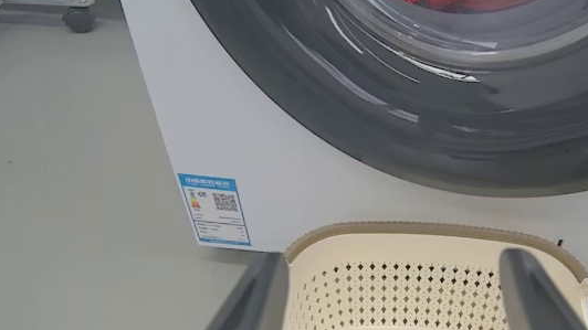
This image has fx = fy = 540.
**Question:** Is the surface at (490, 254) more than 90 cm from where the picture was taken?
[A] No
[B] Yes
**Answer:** [A]

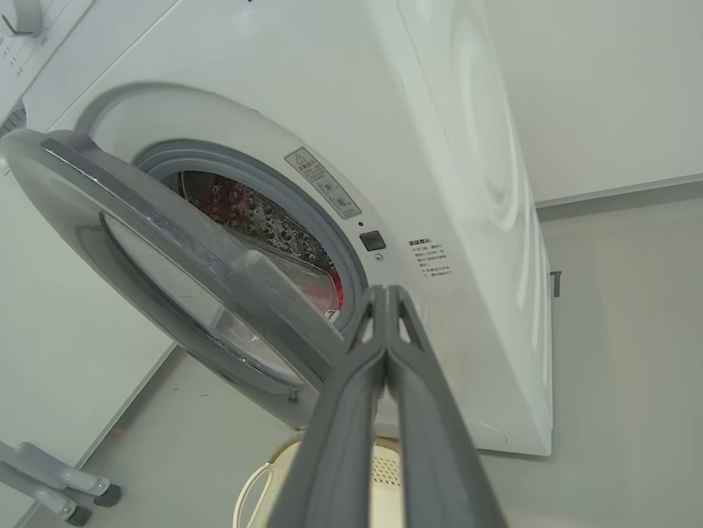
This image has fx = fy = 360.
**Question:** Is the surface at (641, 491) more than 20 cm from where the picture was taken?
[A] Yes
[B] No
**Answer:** [A]

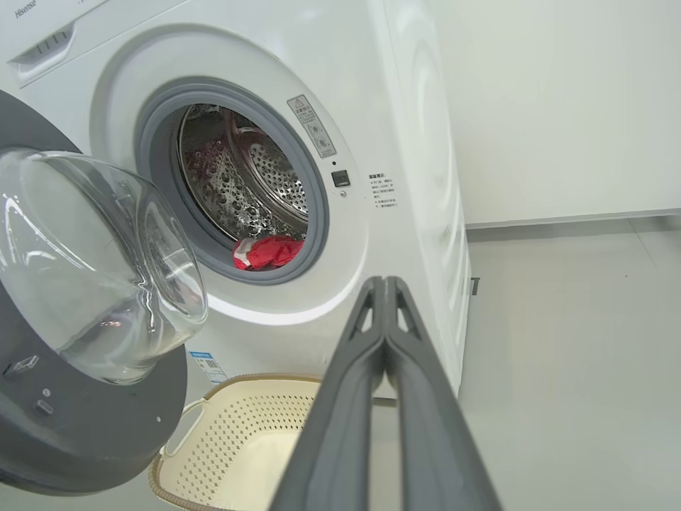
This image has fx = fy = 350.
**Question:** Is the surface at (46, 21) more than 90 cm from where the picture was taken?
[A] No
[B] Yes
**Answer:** [A]

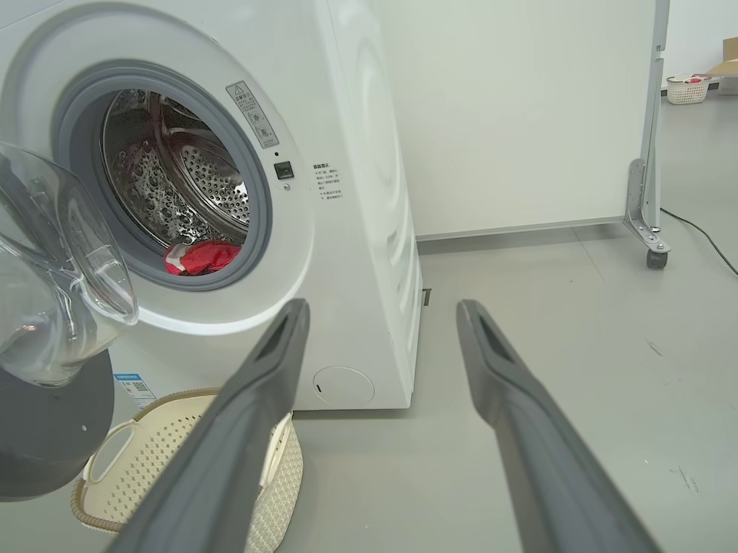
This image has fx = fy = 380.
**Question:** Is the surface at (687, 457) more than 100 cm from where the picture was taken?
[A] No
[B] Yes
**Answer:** [A]

